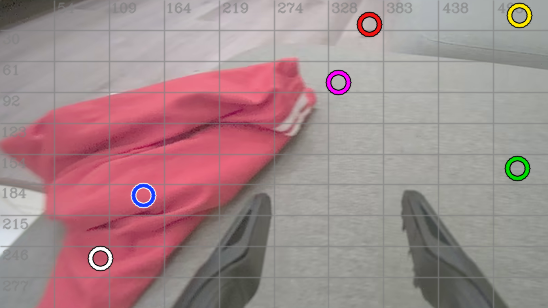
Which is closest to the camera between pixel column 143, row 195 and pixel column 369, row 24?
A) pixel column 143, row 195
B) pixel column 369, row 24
A

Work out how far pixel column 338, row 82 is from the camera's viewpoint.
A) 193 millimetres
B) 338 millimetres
B

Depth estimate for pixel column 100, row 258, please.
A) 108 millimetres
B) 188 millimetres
B

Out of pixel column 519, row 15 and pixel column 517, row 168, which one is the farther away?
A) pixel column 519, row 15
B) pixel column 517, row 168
A

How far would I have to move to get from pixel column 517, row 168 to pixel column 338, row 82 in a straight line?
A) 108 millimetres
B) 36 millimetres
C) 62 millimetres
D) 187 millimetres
D

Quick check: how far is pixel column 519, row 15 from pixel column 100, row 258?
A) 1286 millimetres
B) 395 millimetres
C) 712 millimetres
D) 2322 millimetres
C

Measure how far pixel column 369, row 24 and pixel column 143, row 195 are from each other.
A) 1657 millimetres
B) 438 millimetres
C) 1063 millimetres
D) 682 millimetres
A

